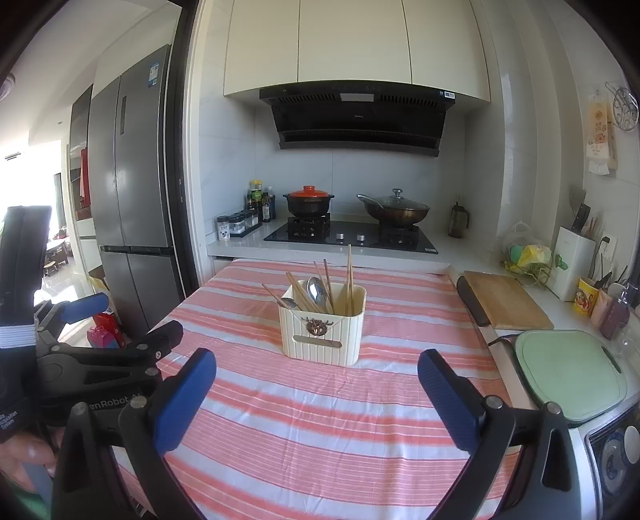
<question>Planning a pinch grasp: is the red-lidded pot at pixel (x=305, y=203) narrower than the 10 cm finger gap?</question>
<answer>no</answer>
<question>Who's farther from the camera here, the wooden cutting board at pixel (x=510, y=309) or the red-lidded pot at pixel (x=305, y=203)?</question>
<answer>the red-lidded pot</answer>
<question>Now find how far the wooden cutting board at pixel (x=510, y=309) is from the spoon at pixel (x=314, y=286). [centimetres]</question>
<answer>52.2 cm</answer>
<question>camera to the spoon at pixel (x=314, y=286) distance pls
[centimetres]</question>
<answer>53.5 cm</answer>
